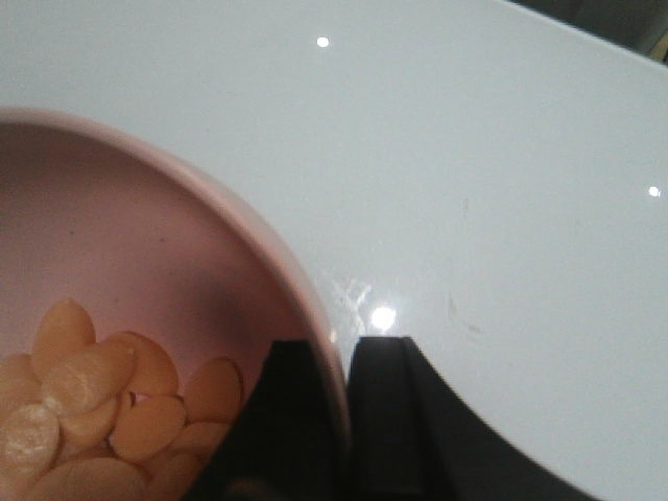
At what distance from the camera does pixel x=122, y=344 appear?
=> 0.158 m
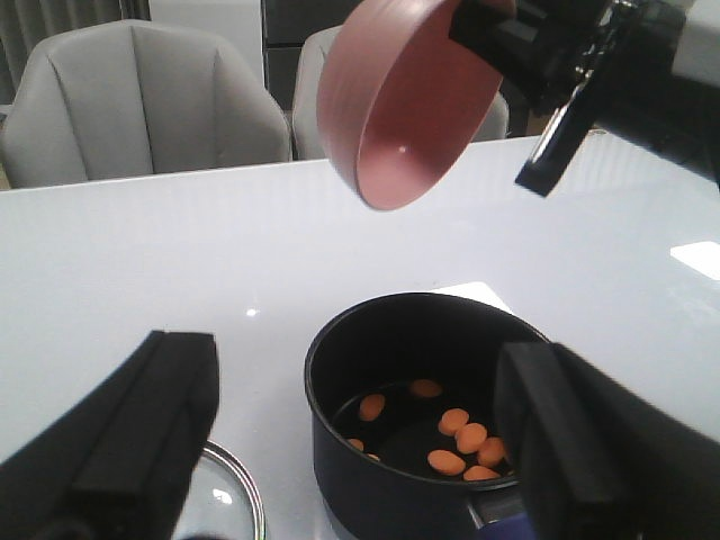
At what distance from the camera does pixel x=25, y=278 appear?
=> 0.584 m
